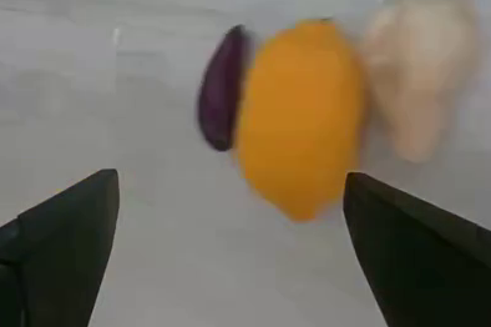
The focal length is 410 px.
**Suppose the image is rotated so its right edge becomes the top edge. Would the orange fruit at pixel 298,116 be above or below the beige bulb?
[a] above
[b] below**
[b]

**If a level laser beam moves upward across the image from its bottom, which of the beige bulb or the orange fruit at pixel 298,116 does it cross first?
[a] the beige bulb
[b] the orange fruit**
[b]

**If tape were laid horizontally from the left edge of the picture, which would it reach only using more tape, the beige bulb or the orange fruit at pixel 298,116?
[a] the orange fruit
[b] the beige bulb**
[b]

